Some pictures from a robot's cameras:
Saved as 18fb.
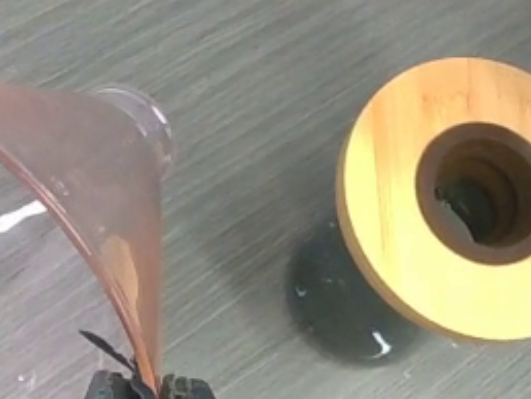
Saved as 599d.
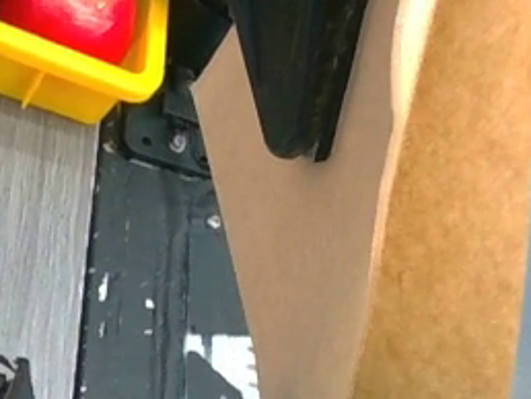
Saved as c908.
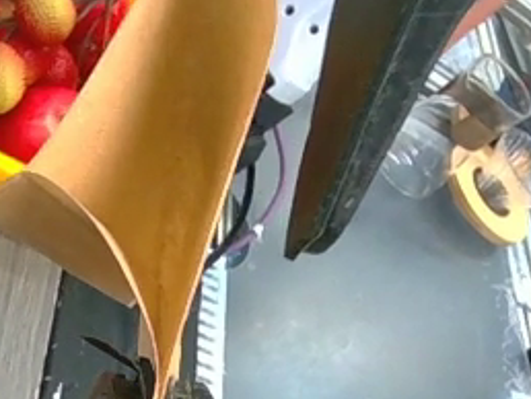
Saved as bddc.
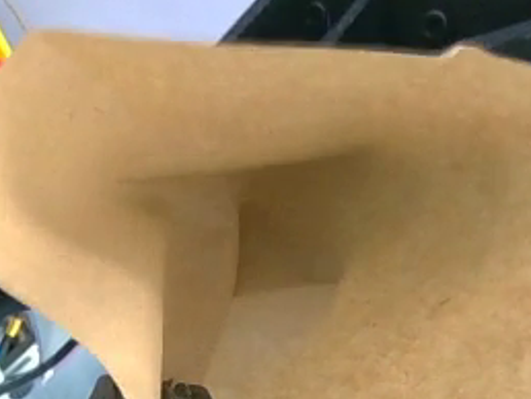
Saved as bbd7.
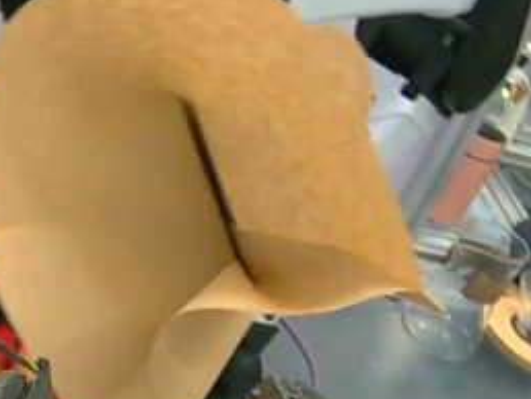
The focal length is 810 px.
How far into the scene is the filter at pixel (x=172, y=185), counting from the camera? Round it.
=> 0.19 meters
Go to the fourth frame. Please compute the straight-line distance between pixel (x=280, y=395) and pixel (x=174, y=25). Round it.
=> 0.68 meters
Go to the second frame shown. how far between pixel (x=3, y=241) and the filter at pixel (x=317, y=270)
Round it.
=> 0.33 meters
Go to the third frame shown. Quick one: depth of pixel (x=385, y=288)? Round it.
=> 0.74 meters
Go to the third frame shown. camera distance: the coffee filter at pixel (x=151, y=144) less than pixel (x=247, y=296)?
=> yep
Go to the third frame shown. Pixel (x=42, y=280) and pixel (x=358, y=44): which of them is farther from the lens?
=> pixel (x=42, y=280)
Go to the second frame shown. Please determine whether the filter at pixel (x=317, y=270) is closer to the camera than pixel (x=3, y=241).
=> yep
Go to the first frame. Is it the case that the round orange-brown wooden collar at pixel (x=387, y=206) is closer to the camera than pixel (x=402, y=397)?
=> yep
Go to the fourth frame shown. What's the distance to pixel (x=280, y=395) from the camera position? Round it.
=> 0.14 meters
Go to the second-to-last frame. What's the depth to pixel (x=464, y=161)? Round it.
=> 0.13 meters
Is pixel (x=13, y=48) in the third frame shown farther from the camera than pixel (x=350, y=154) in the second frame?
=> yep
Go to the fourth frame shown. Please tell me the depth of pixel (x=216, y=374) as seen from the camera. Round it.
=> 0.14 meters
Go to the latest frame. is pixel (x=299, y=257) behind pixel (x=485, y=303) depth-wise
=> nope
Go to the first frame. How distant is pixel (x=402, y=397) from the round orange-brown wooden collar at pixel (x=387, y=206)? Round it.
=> 0.17 meters
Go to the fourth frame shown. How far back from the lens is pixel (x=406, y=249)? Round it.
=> 0.14 meters
